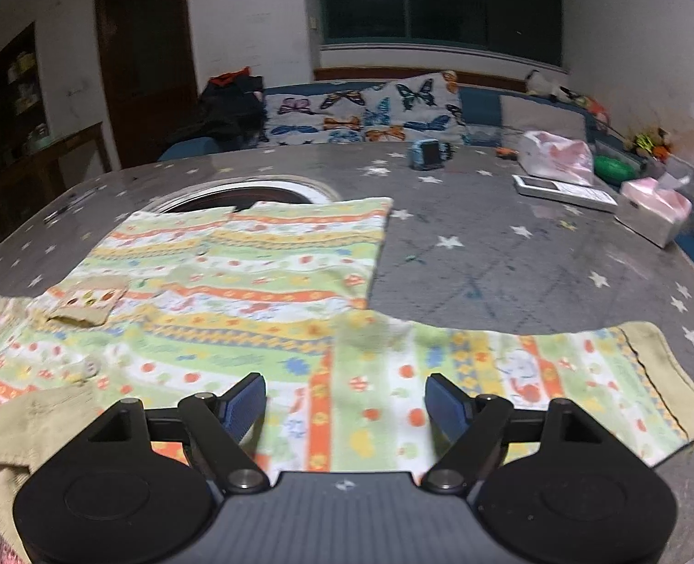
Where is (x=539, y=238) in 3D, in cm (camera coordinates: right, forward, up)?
(19.1, 29.8, 4.5)

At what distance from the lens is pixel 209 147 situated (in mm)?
1448

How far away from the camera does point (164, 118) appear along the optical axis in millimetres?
2063

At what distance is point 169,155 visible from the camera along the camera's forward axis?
136.0 centimetres

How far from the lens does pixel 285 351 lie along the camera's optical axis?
0.189 meters

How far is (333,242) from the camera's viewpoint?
0.952 ft

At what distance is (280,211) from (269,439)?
0.272 meters

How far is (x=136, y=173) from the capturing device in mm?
601

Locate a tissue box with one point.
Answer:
(656, 208)

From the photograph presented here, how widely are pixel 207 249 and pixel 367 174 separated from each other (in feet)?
0.807

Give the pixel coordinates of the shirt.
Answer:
(253,272)

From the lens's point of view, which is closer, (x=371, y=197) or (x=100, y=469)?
(x=100, y=469)

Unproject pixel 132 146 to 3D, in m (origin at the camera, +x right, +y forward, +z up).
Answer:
(-1.708, 2.173, 1.104)

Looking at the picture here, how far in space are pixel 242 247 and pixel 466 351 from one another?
0.217m

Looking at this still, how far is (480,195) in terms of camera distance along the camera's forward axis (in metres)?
0.384

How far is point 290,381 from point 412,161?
15.19 inches

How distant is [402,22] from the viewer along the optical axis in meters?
2.111

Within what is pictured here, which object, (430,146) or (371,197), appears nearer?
(371,197)

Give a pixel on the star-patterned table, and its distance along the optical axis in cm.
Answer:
(528,263), 26.4 cm

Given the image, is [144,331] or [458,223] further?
[458,223]
